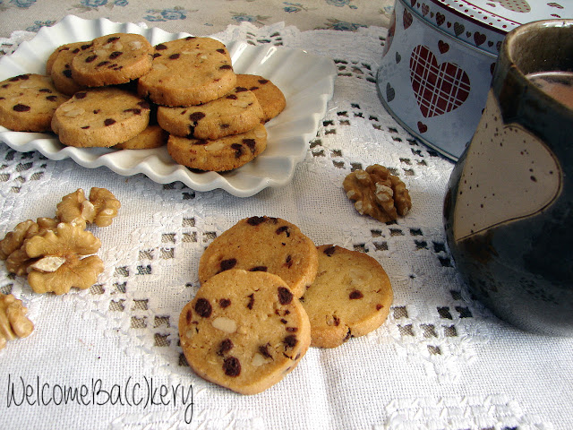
farther from camera: the round shortbread cookie @ <243, 331> or point <117, 144>? Answer in a sentence. -> The farther one is point <117, 144>.
farther from camera: point <218, 127> or point <53, 298>? Answer in a sentence. -> The farther one is point <218, 127>.
Need depth of point <188, 141> from the camera. Answer in a sentence. -> I'd estimate 14.2 in.
What distance is there between the round shortbread cookie @ <243, 331> and point <117, 144>? Tell me briefly. -> Roughly 5.5 in in a straight line.
Judging from the image, how far is point <218, 127> from point <188, 141>? Tell me briefly. -> About 0.6 in apart.
